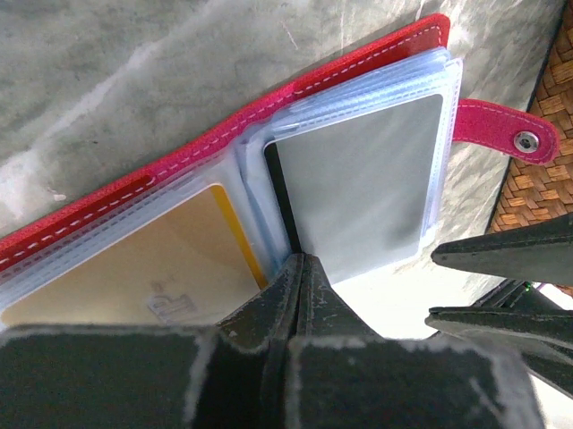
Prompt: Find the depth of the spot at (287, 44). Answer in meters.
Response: 0.098 meters.

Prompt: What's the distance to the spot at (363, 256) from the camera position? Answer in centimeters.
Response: 15.8 centimeters.

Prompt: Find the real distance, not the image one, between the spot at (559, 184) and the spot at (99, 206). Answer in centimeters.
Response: 22.0 centimeters.

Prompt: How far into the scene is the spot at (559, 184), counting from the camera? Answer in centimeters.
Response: 19.9 centimeters.

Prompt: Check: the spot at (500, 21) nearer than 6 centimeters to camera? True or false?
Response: False.

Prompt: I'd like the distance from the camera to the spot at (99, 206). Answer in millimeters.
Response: 91 millimeters.

